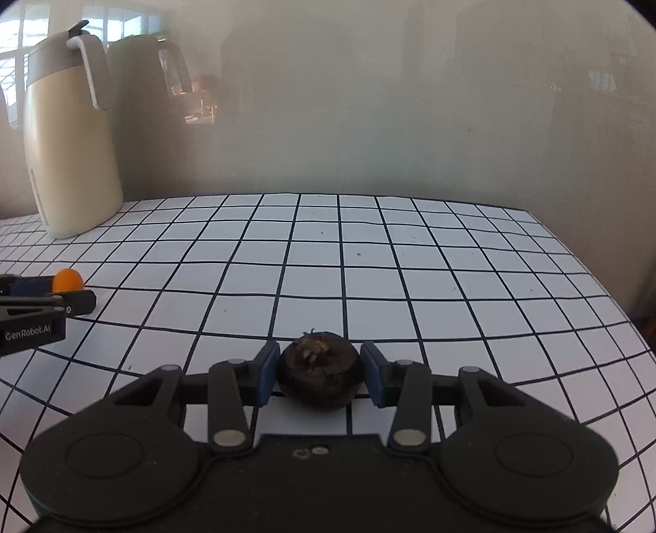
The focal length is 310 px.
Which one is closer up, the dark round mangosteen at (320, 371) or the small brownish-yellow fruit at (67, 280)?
The dark round mangosteen.
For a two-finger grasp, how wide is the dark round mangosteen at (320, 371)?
1.4 inches.
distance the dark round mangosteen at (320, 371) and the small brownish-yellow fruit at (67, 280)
8.8 inches.
